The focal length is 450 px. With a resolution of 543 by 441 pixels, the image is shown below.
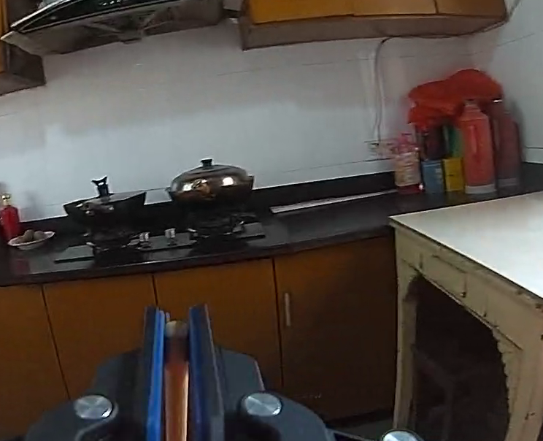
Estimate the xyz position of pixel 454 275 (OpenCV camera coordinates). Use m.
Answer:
(0.422, 0.124, 0.963)

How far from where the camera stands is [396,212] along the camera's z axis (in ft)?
5.119

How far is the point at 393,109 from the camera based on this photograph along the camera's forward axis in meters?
1.923

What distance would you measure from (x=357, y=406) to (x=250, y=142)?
1129mm

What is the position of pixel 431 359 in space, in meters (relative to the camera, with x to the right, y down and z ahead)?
(0.458, 0.377, 1.152)

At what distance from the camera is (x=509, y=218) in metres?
1.131

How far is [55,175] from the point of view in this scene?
69.75 inches

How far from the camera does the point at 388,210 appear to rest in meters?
1.608

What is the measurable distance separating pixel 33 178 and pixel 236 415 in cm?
197.9

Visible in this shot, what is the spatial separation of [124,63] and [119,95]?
142 millimetres

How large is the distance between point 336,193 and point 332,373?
0.780 meters

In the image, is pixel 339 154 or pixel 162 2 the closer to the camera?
pixel 162 2

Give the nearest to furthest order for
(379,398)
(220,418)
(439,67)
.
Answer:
1. (220,418)
2. (379,398)
3. (439,67)

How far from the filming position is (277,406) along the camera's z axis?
3.17 inches

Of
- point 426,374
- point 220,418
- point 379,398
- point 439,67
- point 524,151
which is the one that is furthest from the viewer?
point 439,67

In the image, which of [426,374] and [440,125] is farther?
[440,125]

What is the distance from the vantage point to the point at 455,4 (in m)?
1.524

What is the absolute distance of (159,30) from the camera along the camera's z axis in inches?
65.96

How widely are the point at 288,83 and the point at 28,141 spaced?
1166mm

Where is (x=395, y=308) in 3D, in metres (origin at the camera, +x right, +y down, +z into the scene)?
(0.425, 0.290, 1.453)

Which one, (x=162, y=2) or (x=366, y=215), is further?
(x=366, y=215)

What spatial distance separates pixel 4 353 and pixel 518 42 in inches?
90.70

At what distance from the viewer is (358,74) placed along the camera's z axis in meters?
1.880
